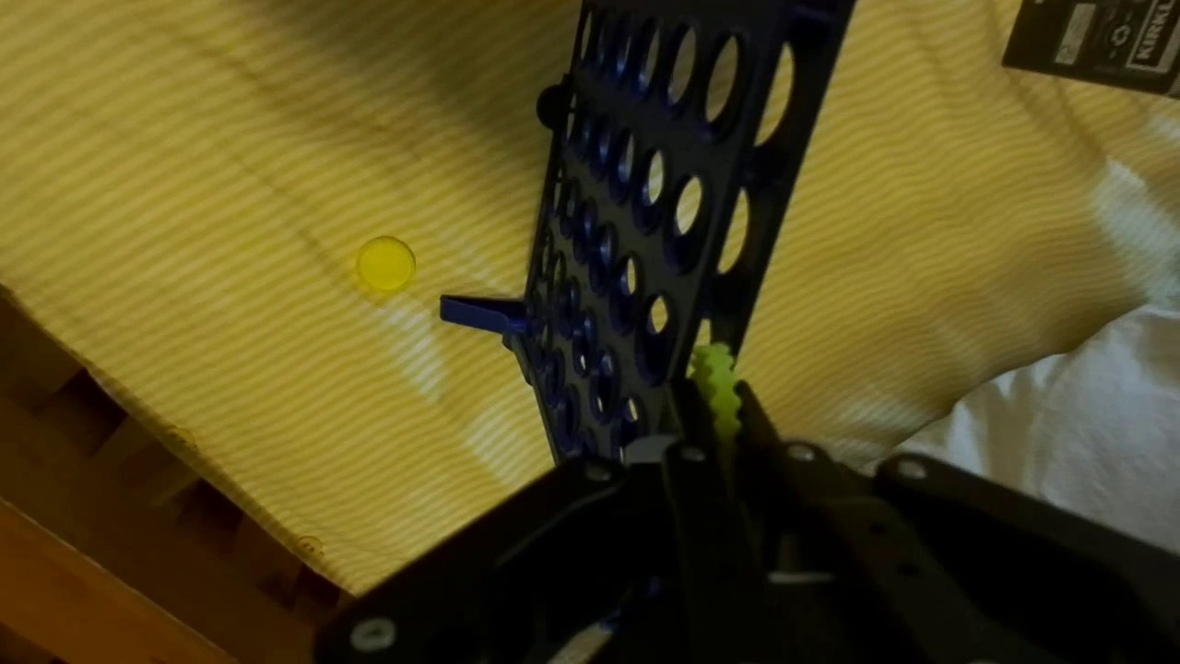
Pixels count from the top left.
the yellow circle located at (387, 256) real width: 1.2 in.
